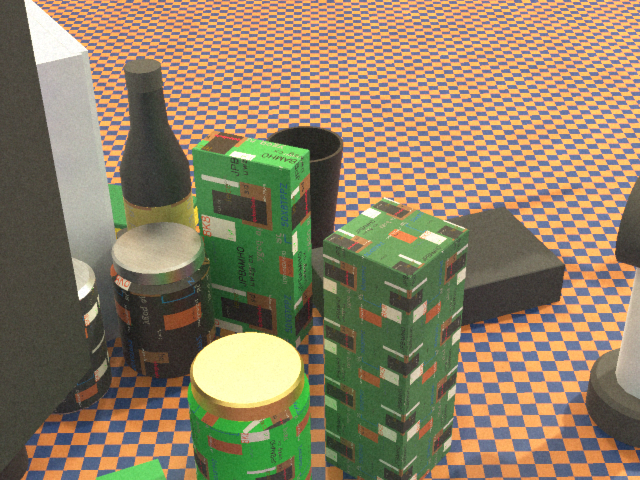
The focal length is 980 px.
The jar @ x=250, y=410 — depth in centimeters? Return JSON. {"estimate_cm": 60.1}
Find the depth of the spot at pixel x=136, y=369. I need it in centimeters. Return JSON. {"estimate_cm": 81.7}
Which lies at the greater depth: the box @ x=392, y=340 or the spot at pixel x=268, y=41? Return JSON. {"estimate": "spot at pixel x=268, y=41"}
